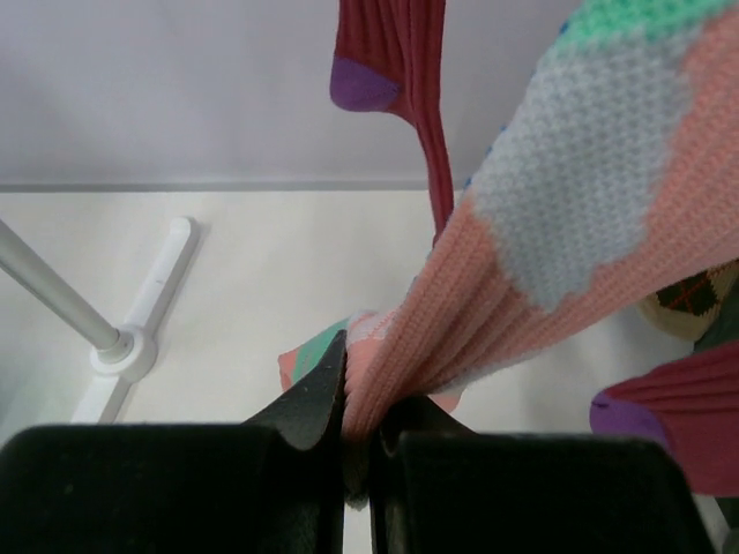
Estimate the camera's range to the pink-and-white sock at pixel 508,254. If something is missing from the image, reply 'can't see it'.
About 2.7 inches.
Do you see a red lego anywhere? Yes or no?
No.
